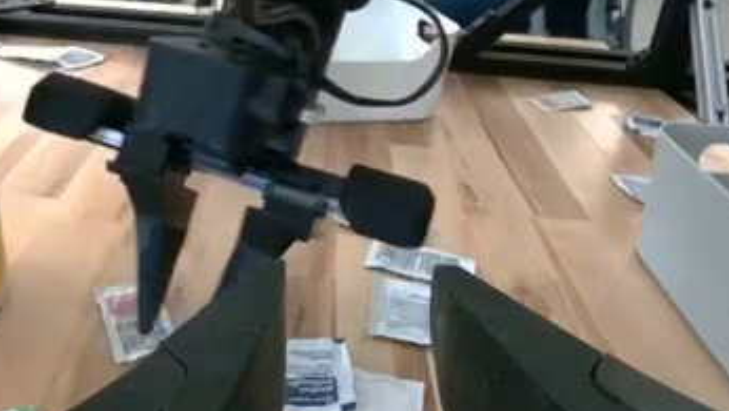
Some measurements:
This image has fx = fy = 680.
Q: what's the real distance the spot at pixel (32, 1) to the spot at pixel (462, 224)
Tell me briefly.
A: roughly 63 centimeters
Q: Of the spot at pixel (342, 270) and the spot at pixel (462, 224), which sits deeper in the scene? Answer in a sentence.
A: The more distant is the spot at pixel (462, 224).
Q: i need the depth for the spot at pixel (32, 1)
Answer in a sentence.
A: I'd say 79 centimeters.
